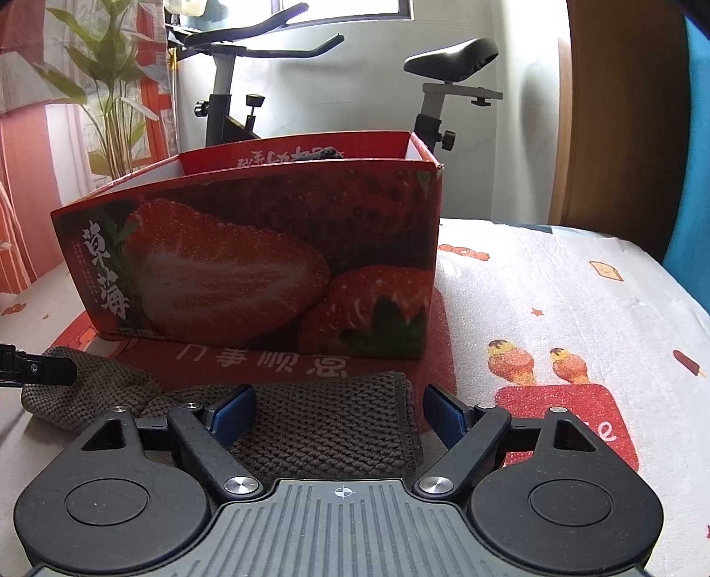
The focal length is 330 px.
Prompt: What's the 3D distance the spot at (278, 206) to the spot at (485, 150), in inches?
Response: 41.1 inches.

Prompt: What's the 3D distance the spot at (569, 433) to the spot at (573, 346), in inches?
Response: 7.0 inches.

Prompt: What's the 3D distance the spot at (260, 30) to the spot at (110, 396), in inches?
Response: 27.4 inches.

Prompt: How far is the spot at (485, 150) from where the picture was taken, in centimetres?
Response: 93.6 centimetres.

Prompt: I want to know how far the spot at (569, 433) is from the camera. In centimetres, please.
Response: 7.4 centimetres.

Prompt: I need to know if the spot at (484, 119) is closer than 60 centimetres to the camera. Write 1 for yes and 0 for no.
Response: 0

